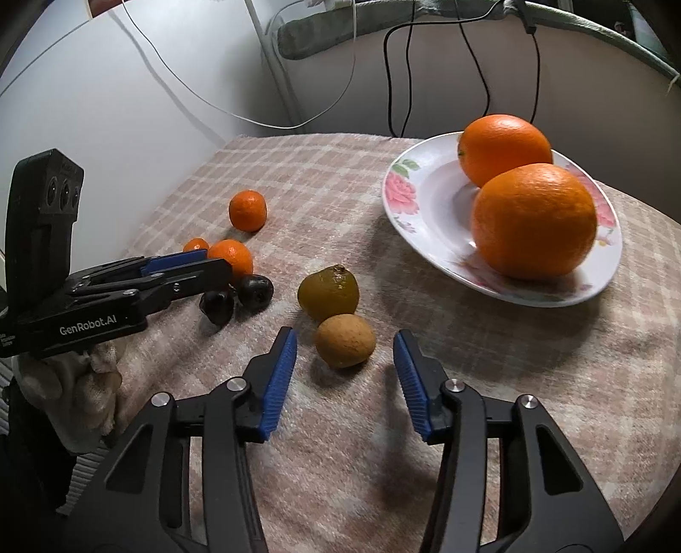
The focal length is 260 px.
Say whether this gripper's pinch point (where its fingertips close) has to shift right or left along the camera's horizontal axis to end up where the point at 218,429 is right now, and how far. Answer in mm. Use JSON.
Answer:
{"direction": "left", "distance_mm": 34}

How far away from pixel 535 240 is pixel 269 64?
59.5 cm

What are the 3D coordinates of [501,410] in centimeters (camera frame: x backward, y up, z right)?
(-6.5, -4.6, 5.2)

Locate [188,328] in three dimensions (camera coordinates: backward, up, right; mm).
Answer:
(-173, -46, -118)

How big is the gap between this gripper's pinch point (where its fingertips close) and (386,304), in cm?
3.7

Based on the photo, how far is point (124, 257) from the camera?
0.283 m

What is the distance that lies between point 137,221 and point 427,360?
0.465 meters

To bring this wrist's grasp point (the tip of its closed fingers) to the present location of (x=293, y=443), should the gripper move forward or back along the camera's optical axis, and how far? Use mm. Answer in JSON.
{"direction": "back", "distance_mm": 20}

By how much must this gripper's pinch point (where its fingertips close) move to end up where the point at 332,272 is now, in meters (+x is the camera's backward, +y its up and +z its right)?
(-0.013, 0.035, -0.007)

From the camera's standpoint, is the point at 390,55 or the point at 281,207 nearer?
the point at 281,207

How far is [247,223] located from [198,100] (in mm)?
340

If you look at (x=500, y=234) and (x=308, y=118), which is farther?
(x=308, y=118)

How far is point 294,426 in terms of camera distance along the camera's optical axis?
0.115 metres

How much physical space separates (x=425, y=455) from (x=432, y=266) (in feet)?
0.368

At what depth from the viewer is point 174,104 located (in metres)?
0.311

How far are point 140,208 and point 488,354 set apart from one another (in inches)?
19.32

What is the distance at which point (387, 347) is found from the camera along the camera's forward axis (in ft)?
0.446

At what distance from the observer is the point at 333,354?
12.0 cm

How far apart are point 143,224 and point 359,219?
35.8 cm

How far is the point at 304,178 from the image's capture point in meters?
0.264

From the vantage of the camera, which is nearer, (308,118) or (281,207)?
(281,207)

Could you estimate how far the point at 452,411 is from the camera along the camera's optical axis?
0.068m

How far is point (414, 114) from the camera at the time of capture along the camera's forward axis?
0.378 meters

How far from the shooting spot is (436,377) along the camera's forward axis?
8.3cm

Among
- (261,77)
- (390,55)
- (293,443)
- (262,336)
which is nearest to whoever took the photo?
(293,443)

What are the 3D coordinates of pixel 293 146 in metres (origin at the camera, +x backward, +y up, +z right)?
(-0.329, 0.168, -0.068)

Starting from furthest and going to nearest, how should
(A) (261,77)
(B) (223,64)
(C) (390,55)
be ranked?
(A) (261,77), (B) (223,64), (C) (390,55)
